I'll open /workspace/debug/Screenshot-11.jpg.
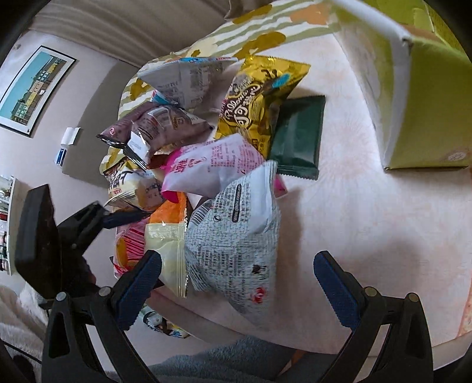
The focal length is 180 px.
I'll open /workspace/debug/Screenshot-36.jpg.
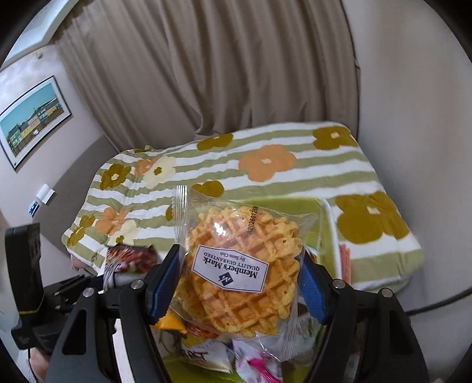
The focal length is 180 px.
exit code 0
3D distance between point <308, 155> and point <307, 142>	11 cm.
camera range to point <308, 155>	81 cm.
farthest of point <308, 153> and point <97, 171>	Point <97, 171>.
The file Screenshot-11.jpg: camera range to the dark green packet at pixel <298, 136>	16 cm.
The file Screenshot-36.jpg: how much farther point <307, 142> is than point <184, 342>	68 cm.
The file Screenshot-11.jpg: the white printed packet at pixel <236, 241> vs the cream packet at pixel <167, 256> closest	The white printed packet.
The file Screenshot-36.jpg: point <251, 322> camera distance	8 cm.
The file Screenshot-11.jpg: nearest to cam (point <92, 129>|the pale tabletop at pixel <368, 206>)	The pale tabletop at pixel <368, 206>.
